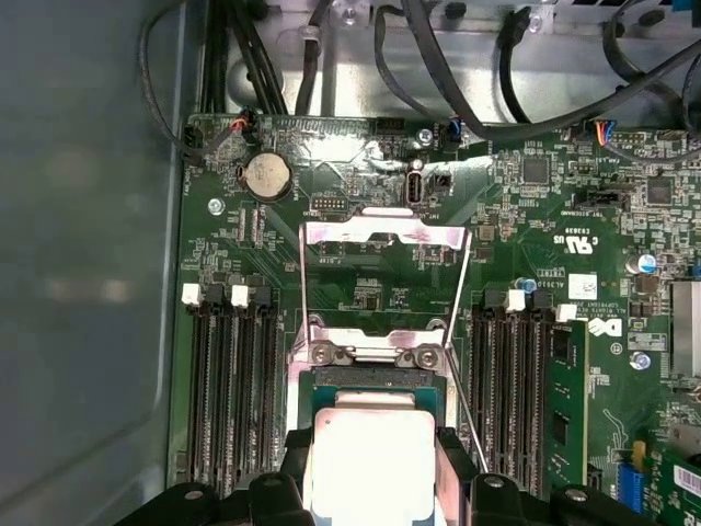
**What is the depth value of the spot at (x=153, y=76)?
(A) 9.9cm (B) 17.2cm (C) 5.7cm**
B

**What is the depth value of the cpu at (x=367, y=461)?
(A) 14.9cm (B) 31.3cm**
A

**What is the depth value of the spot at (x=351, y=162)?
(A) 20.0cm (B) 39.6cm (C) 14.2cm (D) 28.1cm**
A

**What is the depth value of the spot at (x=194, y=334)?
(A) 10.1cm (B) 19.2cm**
B

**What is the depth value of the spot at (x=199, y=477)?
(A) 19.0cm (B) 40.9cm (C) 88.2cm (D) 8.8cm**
A

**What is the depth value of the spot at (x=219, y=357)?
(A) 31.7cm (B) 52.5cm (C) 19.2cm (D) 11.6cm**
C

